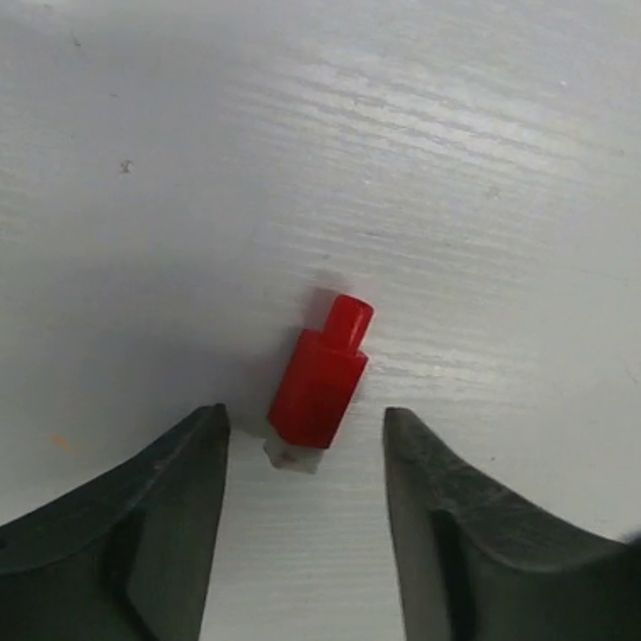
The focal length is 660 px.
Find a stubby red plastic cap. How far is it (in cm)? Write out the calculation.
Position in the image: (326, 366)
Endpoints: (292, 445), (355, 299)
Size in the image = √((355 - 292)² + (445 - 299)²) = 159 px
Physical size ≈ 3.5 cm
Depth = focal length × physical size / size in the image = 660 × 3.5 / 159 = 14.5 cm
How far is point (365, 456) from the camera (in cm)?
16.7
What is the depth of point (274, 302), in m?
0.145
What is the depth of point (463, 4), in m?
0.134
